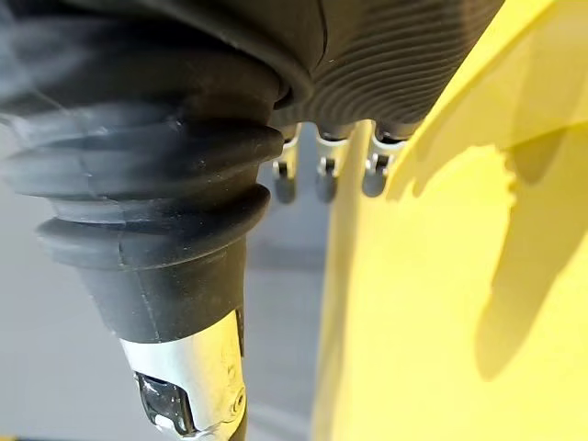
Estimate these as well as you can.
which is deeper the spot at 422,73 or the spot at 38,111
Format: JSON
Answer: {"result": "spot at 422,73"}
Measure how far the spot at 176,250 and the spot at 173,188 are from each other. Use centimeters. Format: JSON
Answer: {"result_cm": 1.4}
the camera and the spot at 176,250 less than 2.6 cm apart? Format: JSON
Answer: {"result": false}
How far does the camera sit from the spot at 173,188 in centimeters? Format: JSON
Answer: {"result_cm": 5.5}
what is distance of the spot at 182,237 to the camera
Use centimeters. Format: JSON
Answer: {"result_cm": 6.1}
Need depth of the spot at 162,222 from the camera. Use centimeters. Format: JSON
Answer: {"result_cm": 6.0}
What's the distance from my viewpoint to the spot at 68,106 in centimeters? Format: JSON
Answer: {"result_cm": 4.7}
